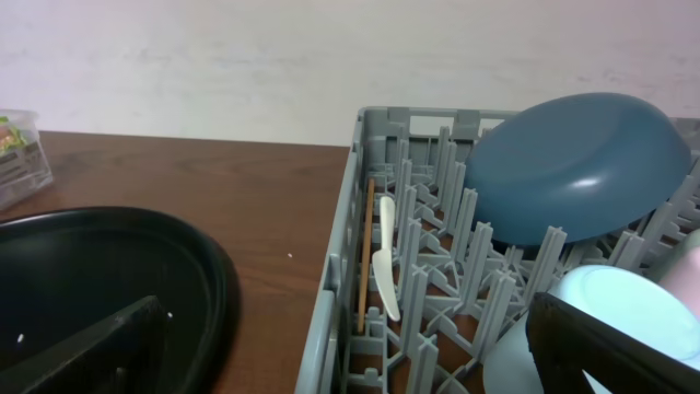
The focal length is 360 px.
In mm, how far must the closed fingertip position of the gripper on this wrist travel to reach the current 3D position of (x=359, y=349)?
188

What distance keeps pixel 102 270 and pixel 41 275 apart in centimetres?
5.6

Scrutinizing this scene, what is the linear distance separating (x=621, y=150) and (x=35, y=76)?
86.8cm

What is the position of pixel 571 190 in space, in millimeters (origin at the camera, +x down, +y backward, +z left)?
(-3, -283, -181)

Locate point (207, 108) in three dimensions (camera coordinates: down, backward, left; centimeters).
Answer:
(-15.0, -61.6, 24.3)

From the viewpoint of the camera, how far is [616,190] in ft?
0.886

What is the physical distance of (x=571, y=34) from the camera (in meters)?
0.493

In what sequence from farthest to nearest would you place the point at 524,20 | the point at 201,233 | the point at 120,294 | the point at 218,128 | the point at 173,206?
the point at 218,128 > the point at 524,20 > the point at 173,206 > the point at 201,233 > the point at 120,294

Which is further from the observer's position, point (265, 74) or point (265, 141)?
point (265, 141)

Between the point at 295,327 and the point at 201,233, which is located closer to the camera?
the point at 295,327

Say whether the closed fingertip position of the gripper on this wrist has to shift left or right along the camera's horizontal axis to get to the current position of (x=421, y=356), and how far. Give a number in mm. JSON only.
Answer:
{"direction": "right", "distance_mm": 38}

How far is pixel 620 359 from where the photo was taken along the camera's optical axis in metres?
0.064

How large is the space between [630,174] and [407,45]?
1.156ft

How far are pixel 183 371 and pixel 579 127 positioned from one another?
0.387 meters

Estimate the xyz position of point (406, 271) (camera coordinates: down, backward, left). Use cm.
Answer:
(6.2, -28.9, -4.8)

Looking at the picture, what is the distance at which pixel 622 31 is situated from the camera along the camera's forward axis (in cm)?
48.3

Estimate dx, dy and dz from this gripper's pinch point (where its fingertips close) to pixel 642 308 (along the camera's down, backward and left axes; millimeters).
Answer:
(13, -56, -127)

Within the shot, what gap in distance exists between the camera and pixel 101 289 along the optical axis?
32.5 cm

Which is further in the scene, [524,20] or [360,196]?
[524,20]

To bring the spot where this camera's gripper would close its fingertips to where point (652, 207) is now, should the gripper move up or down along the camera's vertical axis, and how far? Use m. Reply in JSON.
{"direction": "up", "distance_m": 0.026}

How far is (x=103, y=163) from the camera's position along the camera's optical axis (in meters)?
0.558

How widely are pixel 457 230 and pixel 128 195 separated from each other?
0.423 metres

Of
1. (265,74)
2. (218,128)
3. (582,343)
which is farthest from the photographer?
(218,128)

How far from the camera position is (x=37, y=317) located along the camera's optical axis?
297 mm

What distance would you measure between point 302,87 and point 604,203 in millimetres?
445

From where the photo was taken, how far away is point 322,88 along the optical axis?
0.572 metres

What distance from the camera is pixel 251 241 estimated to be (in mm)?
394
